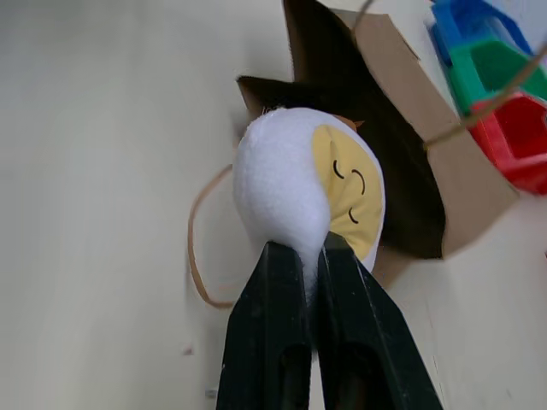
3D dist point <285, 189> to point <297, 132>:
2.5 cm.
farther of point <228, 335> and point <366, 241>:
Point <366, 241>.
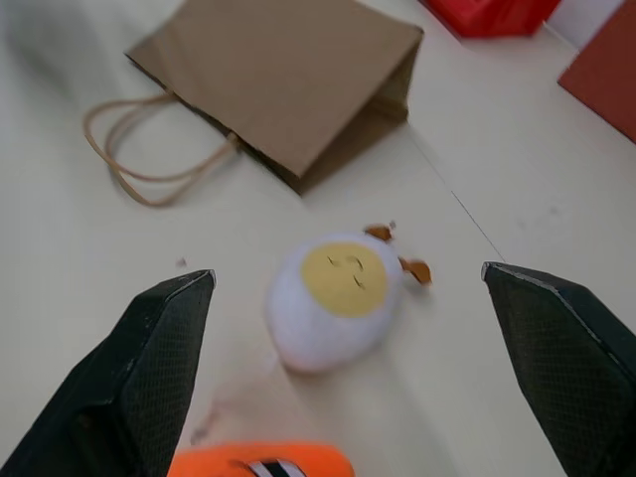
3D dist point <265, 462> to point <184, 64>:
29.5 cm.
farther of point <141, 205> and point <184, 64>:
Point <184, 64>.
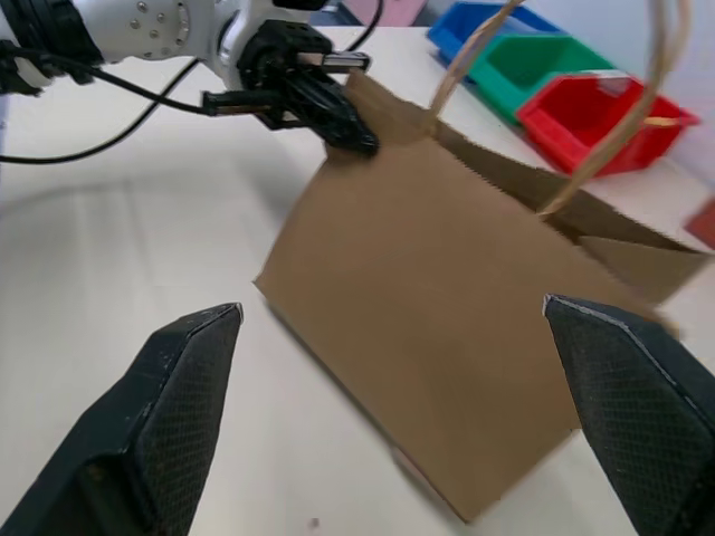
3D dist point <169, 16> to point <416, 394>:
27.8 cm.
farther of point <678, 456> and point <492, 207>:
Point <492, 207>.
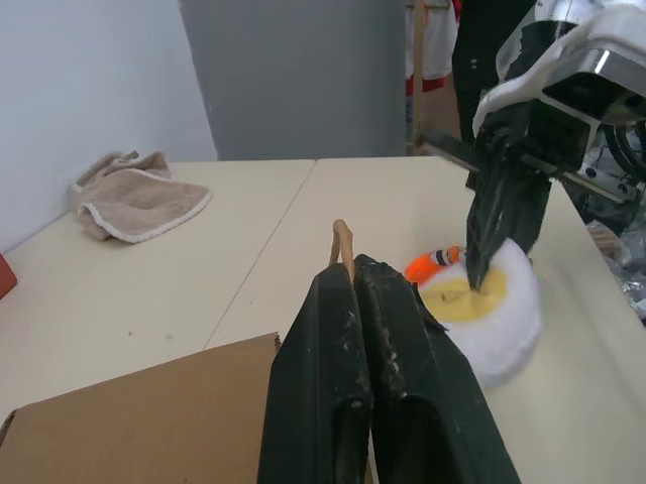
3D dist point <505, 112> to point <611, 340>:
23.7 cm.
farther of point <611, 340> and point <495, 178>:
Point <611, 340>.
